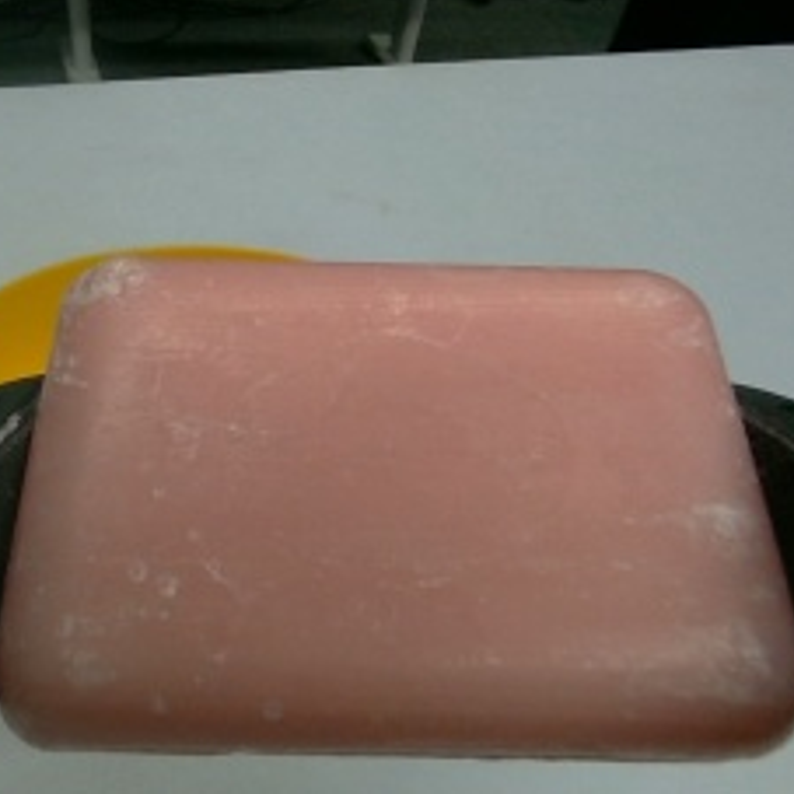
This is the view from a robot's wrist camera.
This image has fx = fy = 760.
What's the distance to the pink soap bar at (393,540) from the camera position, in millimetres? 72 mm
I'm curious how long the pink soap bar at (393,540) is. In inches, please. 2.9 in
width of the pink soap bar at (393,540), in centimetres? 5.0 cm
